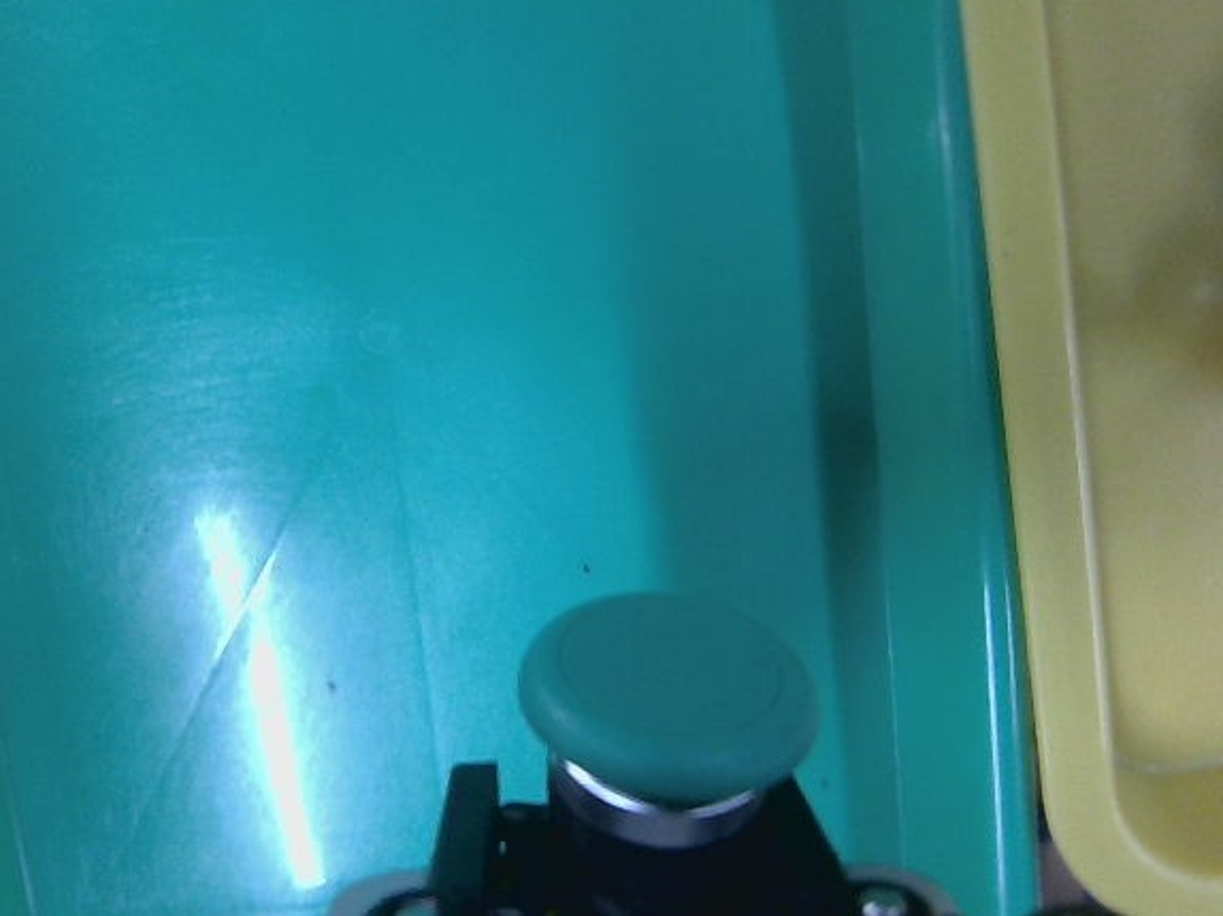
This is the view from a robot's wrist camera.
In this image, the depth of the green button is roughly 132 millimeters.
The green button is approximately 40 millimeters in width.
